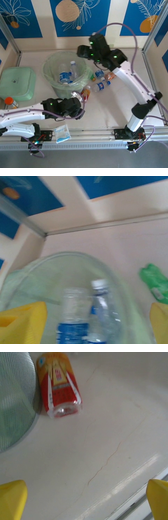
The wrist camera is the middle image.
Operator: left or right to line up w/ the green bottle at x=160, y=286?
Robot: right
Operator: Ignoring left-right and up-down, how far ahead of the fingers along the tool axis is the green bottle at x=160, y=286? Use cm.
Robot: 23.2
